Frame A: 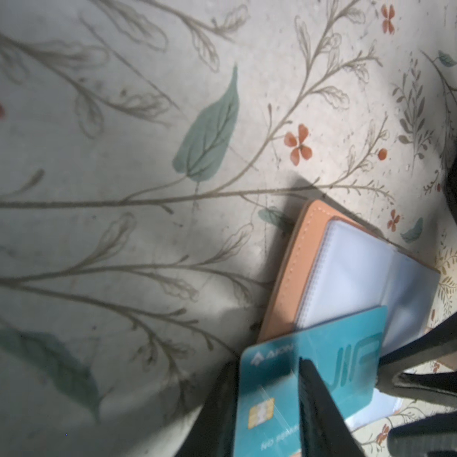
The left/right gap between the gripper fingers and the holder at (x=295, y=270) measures 12mm right.
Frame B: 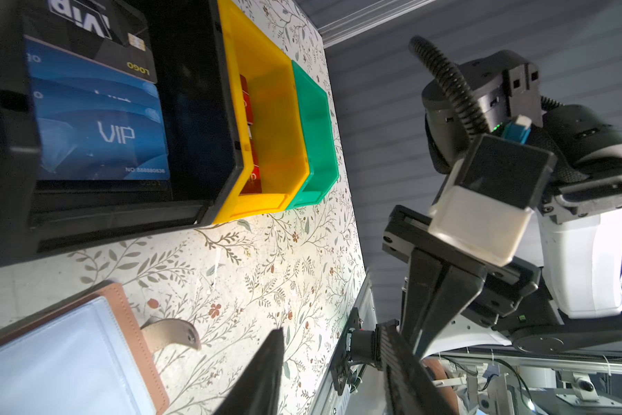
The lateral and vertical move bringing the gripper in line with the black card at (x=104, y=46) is 156mm left and 109mm up.
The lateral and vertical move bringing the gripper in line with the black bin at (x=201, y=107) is 107mm left and 70mm up.
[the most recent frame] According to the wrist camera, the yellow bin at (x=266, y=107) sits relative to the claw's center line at 60mm up.
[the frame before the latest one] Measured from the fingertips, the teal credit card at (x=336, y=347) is 40mm away.
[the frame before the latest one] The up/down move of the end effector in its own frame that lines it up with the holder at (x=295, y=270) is 30mm up.
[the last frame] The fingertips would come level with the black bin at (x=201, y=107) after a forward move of 143mm.
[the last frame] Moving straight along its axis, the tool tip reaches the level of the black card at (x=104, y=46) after 127mm.
